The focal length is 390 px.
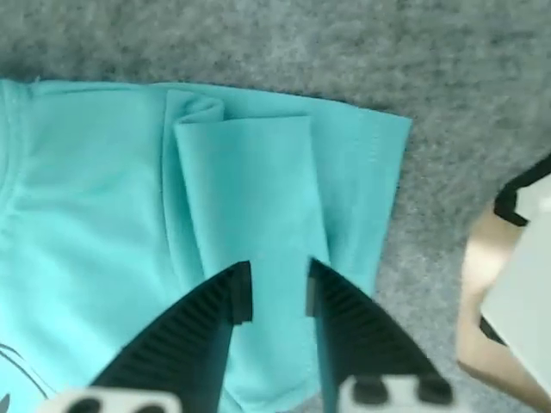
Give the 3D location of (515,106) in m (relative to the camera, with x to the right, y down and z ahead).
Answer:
(0.086, -0.036, 0.139)

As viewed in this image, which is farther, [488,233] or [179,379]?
[488,233]

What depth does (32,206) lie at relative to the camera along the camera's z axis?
160 millimetres

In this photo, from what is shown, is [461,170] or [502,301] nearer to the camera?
[502,301]

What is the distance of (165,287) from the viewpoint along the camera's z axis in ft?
0.551

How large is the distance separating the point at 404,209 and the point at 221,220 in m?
0.073

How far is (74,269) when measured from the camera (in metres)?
0.167

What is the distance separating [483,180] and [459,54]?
49 mm

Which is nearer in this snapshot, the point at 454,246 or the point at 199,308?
the point at 199,308

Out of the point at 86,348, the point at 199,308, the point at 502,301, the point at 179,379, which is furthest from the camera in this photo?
the point at 86,348

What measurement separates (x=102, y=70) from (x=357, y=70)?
0.093 meters

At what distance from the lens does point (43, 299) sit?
0.564 ft

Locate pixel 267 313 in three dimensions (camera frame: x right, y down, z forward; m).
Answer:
(-0.003, 0.044, 0.162)

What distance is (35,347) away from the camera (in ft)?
0.581

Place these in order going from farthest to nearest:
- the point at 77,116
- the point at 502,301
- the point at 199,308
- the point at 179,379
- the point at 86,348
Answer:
the point at 86,348 > the point at 77,116 > the point at 502,301 > the point at 199,308 > the point at 179,379

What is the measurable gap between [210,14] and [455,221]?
122mm

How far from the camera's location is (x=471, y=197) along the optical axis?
15.4 centimetres

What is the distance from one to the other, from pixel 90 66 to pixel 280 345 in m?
0.133

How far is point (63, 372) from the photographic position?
0.180m

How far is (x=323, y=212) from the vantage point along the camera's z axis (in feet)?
0.514

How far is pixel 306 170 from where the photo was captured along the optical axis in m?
0.151

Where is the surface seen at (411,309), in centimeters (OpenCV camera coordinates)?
(6.0, 4.5, 17.2)

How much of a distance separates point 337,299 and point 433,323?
0.088 metres
